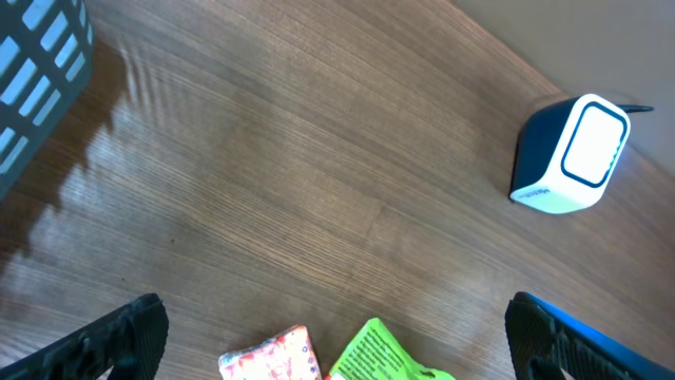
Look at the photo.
[request] What's the along-axis gap between the gripper tips and the green packet @ (373,359)? Reply in plain English.
[reply] Along where the gripper points, the separation between its tips and the green packet @ (373,359) is 140 millimetres.
[request] Find the left/right offset of the green packet @ (373,359) relative to the tips of the gripper. Reply in plain English.
[reply] The TCP must translate sideways to align with the green packet @ (373,359), by 32 millimetres to the right.
[request] What up/down adjustment of the end effector, in its own frame, centers it on the green packet @ (373,359)? Reply in plain English.
[reply] Aligning the fingers with the green packet @ (373,359), as seen in the wrist camera, takes a vertical move of 202 millimetres down.
